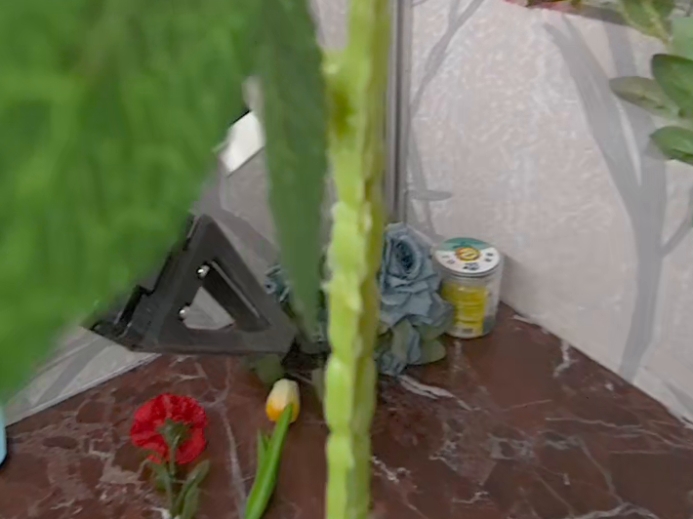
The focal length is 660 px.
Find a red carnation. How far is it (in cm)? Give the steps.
Location: (173, 419)
Opposite edges: (132, 423), (205, 433)
Size in the image = √((205 − 132)² + (433 − 423)²) = 74 px
Real size ≈ 7.2 cm
Distance from the camera = focal length × real size / size in the image = 660 × 7.2 / 74 = 64.2 cm
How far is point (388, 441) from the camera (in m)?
0.668
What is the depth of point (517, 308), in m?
0.874
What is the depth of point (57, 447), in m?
0.670
